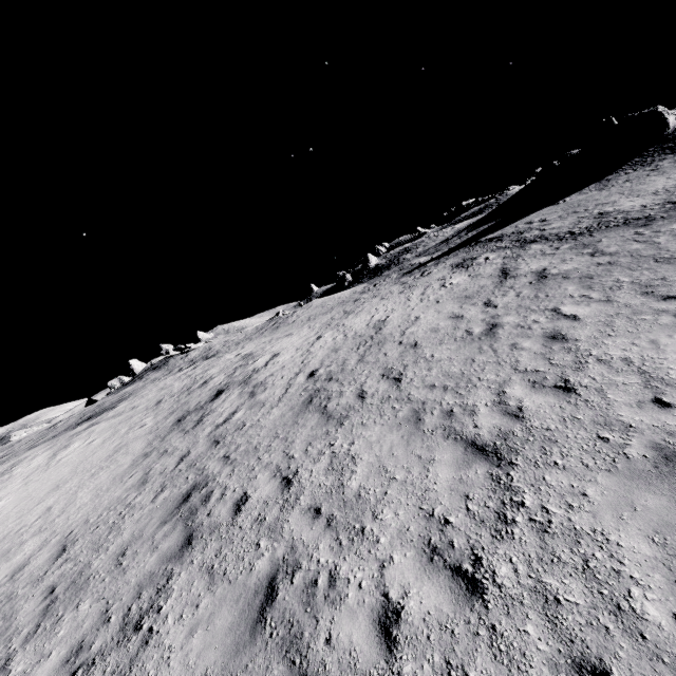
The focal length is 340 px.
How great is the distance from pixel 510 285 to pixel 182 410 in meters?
14.6

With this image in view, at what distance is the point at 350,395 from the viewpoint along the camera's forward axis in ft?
32.4

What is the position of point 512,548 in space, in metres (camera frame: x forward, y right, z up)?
(4.16, 2.15, -2.60)

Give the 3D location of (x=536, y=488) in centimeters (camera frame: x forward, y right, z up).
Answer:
(478, 280, -213)

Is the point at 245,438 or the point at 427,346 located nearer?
the point at 245,438

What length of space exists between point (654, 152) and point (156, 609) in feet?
119

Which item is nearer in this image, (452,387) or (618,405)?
(618,405)

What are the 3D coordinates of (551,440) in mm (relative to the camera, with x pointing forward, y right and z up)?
(5430, 3436, -1654)

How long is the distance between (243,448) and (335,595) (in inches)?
220

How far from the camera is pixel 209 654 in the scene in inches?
175

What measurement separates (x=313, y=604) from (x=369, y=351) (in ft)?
29.2

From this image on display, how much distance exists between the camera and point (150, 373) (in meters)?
39.1

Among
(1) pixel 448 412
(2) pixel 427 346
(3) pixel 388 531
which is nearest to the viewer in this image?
(3) pixel 388 531

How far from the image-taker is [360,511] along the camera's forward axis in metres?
5.67

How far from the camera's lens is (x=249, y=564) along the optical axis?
5.56 metres

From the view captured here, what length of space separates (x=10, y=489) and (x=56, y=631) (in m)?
9.27

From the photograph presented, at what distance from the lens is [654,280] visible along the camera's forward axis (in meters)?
8.84

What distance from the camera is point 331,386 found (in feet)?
36.4

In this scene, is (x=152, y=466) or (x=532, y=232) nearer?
(x=152, y=466)

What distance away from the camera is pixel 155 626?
204 inches

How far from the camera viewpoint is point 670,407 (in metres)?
5.12

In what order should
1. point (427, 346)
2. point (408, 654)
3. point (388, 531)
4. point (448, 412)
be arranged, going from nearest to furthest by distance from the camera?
point (408, 654), point (388, 531), point (448, 412), point (427, 346)

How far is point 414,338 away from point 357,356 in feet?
7.24
